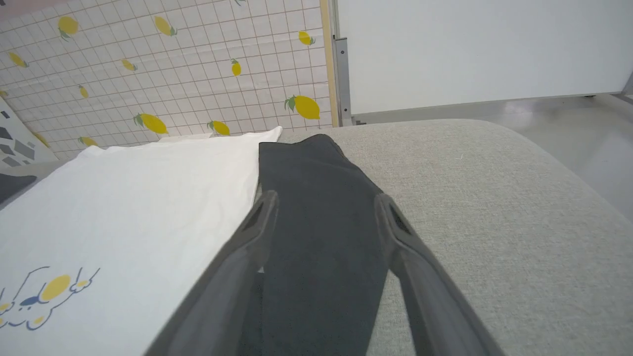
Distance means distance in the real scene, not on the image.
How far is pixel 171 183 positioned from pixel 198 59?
1.957 feet

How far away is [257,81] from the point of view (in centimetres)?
75.1

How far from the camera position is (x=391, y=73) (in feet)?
2.856

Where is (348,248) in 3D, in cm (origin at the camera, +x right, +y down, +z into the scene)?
(2.5, 5.5, 18.8)

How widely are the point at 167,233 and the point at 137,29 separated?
75.9cm

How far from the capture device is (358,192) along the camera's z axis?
232mm

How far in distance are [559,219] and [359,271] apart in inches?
7.23

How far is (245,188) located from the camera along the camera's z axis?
25.9 centimetres

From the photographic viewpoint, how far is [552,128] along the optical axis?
0.853 m

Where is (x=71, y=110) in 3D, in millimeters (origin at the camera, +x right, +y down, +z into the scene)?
(-889, -246, 847)

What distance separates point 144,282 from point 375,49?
0.892 m

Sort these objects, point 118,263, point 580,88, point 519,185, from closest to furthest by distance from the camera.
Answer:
point 118,263
point 519,185
point 580,88

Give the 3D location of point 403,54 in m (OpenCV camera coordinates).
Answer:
(0.302, -0.425, 0.829)

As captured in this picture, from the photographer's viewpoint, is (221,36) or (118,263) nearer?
(118,263)

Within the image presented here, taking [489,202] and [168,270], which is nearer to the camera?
[168,270]

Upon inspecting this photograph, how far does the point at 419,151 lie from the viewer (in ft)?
0.956

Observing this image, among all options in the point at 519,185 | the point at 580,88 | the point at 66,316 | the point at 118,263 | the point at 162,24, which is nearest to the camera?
the point at 66,316

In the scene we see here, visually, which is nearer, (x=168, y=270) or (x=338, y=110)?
(x=168, y=270)

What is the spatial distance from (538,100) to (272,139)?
3.623ft

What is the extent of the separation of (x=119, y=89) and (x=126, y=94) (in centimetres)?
2.3

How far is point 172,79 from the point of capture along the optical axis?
2.504 ft

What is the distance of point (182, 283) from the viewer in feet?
0.595

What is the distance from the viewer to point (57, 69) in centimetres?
75.6
